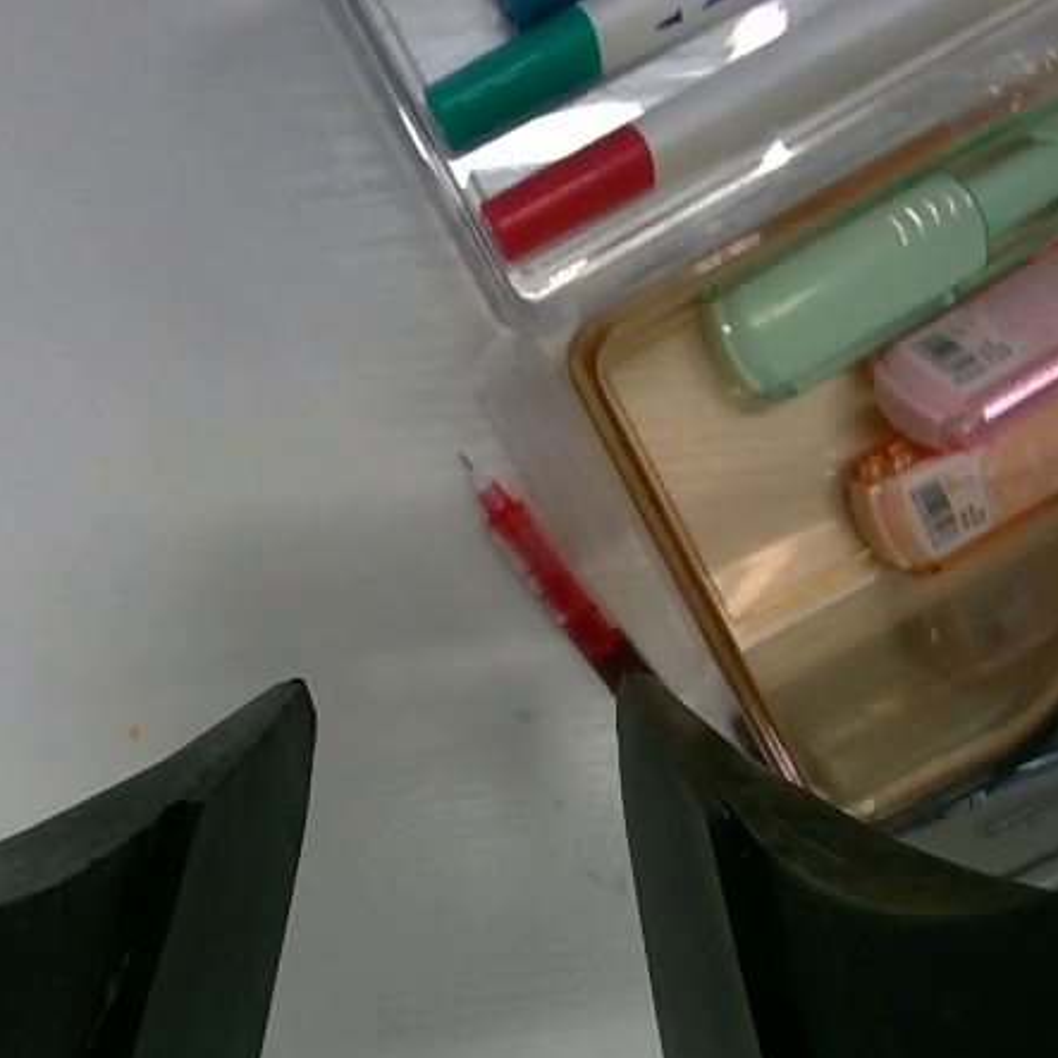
1. What's the span of the small red cap @ (605, 175) along its longest direction (cm)? Just the number.
3
2. I want the one farther from the camera, the small red cap @ (605, 175) or the red pen @ (595, 636).
red pen
